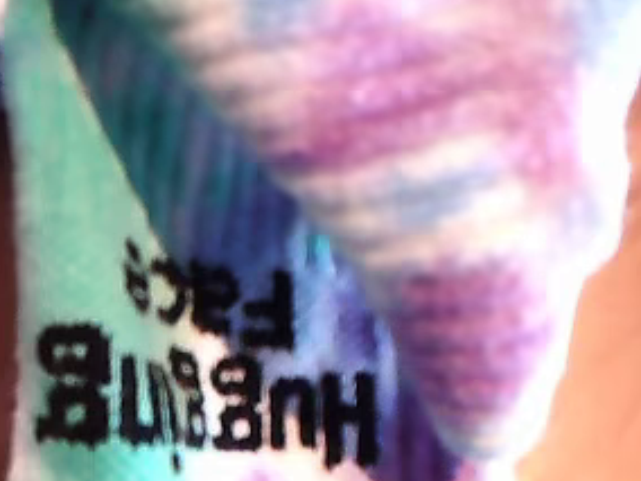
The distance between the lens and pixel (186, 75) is 4.3 in.
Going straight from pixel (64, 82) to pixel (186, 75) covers 0.7 in.
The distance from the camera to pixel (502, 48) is 4.2 in.
